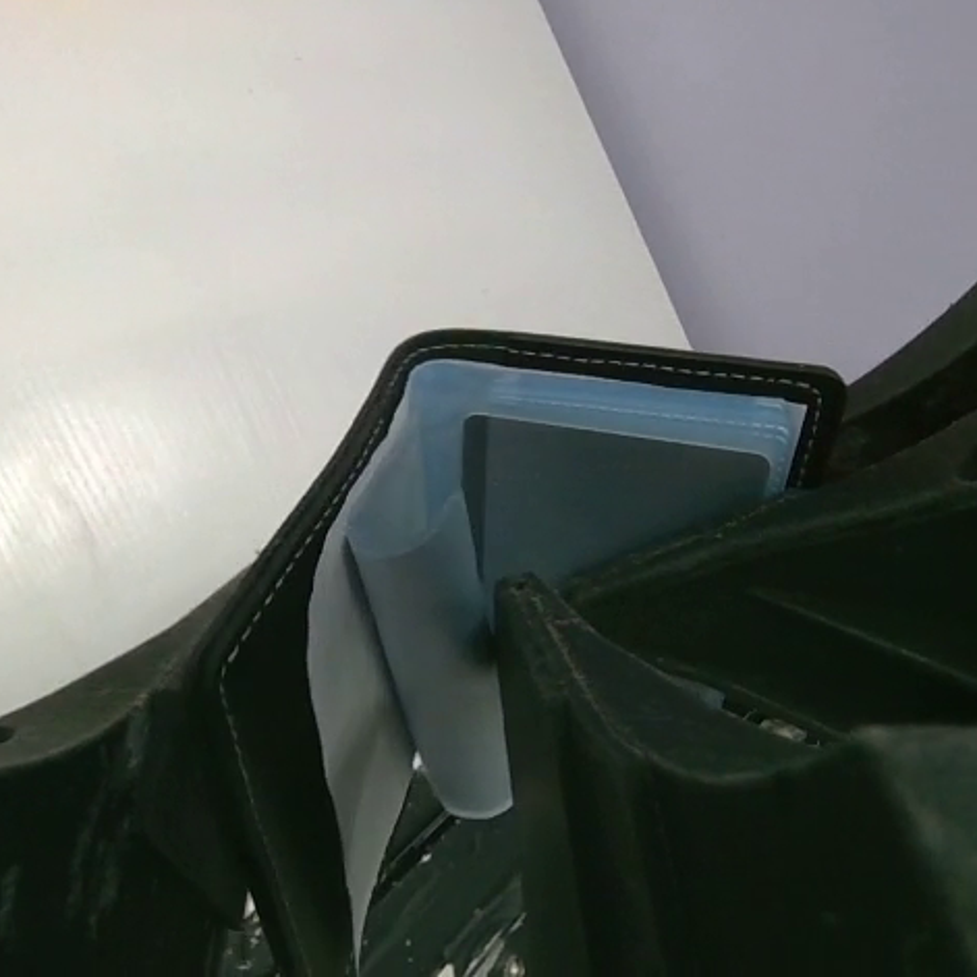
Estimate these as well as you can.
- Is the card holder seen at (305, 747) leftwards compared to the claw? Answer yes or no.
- yes
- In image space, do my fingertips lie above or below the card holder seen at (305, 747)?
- above
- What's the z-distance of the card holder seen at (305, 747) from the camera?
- 0.127 metres
